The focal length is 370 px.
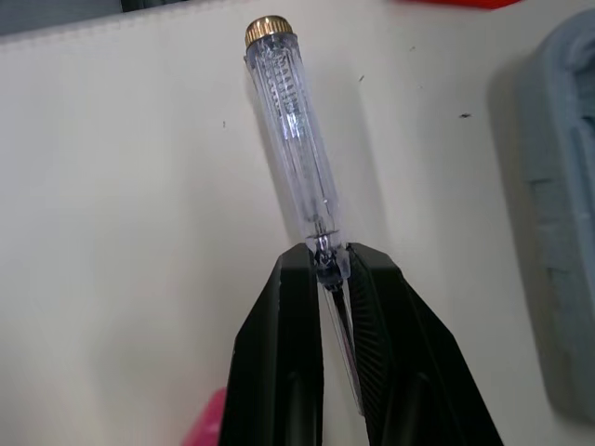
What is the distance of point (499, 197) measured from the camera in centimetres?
11.3

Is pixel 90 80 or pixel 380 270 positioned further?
pixel 90 80

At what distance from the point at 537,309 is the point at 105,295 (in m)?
0.134

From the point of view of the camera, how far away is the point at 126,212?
109mm

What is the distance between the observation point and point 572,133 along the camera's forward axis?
9.7 centimetres

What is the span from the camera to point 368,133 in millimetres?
110

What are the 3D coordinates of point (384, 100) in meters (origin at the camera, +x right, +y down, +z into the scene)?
(0.027, -0.037, 0.110)

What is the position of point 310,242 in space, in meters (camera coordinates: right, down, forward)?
(0.003, 0.006, 0.101)

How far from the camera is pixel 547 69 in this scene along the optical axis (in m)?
0.097

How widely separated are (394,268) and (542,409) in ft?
0.258

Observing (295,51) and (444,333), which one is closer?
(444,333)

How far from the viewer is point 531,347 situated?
0.111 metres

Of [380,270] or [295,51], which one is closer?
[380,270]

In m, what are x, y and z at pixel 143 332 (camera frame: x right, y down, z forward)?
(-0.046, 0.033, 0.108)

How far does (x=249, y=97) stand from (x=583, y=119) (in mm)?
96

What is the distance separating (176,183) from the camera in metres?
0.110

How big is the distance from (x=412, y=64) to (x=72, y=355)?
0.445ft

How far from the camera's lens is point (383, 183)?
11.0 centimetres

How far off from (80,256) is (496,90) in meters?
0.138

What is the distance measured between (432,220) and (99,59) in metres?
0.113

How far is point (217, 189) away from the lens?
0.360 feet
